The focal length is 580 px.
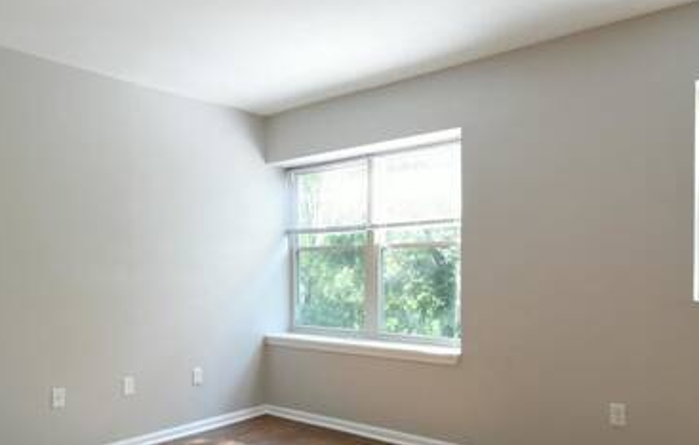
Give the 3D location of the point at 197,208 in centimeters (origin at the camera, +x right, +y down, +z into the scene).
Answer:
(-120, -11, 449)

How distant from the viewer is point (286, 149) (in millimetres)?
4925

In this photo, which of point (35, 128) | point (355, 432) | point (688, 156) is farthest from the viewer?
point (355, 432)

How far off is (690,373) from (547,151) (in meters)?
1.43

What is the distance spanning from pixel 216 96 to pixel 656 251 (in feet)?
10.6

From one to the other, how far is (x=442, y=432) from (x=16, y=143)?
130 inches

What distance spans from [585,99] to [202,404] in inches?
136

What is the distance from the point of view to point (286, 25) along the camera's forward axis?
323 centimetres

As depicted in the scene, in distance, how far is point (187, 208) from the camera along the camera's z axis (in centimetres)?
442

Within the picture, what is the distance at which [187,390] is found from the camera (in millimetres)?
4339

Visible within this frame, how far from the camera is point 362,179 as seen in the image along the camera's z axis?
4797 mm

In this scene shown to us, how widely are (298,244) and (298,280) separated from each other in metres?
0.33

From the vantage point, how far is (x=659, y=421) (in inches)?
120

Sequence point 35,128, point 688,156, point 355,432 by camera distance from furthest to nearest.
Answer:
1. point 355,432
2. point 35,128
3. point 688,156

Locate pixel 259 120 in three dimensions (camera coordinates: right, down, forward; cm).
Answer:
(-79, -89, 505)

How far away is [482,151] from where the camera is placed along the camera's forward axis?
3.79 metres

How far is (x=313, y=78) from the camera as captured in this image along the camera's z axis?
13.7 ft

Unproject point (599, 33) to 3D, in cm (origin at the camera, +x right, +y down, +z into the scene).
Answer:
(141, -107, 332)

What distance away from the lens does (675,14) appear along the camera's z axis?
10.1 ft

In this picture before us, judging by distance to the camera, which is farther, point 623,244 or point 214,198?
point 214,198

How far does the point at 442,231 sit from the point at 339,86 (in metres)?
1.32

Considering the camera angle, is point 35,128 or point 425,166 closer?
point 35,128

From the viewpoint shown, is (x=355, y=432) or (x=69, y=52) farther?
(x=355, y=432)
